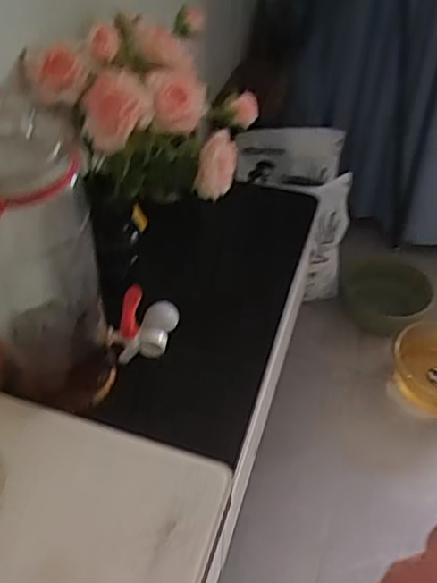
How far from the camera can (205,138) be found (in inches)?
27.93

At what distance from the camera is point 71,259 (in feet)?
1.932

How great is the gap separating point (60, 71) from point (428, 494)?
95.8 centimetres

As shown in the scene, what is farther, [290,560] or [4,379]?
[290,560]

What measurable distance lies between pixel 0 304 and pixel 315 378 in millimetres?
780

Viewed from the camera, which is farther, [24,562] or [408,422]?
[408,422]

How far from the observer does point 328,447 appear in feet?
3.818

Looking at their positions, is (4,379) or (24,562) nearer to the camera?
(24,562)

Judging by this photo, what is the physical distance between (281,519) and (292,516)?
2.0cm

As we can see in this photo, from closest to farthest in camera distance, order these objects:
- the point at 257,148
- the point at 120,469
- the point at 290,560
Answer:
the point at 120,469
the point at 290,560
the point at 257,148

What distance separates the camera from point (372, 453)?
1168 mm

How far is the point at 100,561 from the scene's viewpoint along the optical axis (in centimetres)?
58.9

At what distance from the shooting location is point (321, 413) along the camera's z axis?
3.966ft

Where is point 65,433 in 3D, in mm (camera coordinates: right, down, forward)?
(-174, 161, 670)

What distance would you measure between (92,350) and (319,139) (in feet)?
2.834

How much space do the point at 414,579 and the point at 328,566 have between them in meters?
0.557

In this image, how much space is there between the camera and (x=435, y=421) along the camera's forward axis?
1.188 m

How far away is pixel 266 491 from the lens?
1.076m

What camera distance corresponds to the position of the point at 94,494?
633mm

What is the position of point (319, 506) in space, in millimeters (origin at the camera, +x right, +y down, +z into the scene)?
(181, 387, 1075)

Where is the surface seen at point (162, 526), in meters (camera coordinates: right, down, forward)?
(-0.058, 0.242, 0.611)

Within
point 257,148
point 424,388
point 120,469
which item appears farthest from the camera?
point 257,148

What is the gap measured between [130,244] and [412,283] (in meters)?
0.810
